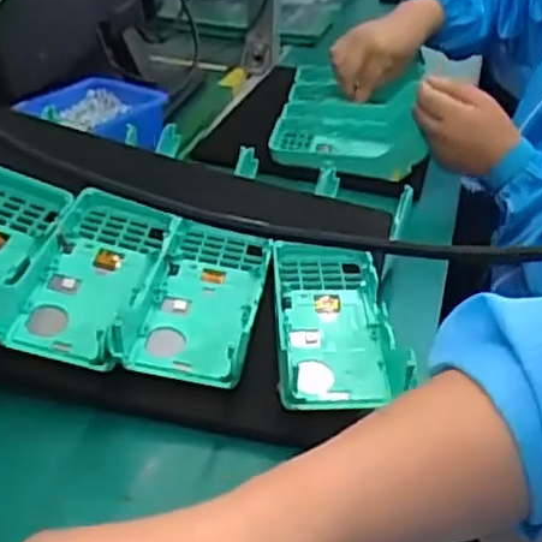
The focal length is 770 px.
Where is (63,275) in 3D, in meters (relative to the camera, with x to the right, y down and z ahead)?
(-0.142, 0.004, 0.541)

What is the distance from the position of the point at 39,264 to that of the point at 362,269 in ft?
0.75

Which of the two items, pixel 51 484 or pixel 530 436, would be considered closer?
pixel 530 436

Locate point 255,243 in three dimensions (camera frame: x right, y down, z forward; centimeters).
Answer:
(-1.1, -2.1, 58.8)

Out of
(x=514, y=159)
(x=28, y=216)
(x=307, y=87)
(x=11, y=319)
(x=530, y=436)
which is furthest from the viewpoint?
(x=307, y=87)

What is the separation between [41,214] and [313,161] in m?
0.33

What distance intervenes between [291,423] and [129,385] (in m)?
0.10

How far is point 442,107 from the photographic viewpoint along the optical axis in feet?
2.48

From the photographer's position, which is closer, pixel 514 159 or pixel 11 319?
pixel 11 319

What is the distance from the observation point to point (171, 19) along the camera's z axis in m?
1.26

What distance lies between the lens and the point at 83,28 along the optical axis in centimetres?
82.2

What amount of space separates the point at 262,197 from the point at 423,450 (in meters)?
0.38

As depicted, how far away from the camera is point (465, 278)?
800mm

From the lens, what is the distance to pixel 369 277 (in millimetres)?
569

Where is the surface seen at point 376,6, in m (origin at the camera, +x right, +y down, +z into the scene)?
(0.240, -0.592, 1.762)

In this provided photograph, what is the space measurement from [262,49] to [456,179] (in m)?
0.46

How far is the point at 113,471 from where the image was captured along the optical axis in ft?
1.51

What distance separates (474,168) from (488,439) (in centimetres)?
52.3

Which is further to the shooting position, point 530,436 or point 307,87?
point 307,87

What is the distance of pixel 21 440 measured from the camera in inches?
18.53

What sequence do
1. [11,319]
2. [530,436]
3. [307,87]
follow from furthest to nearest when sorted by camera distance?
[307,87] > [11,319] > [530,436]

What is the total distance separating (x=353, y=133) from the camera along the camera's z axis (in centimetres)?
85.3

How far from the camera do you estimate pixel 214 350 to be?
508mm
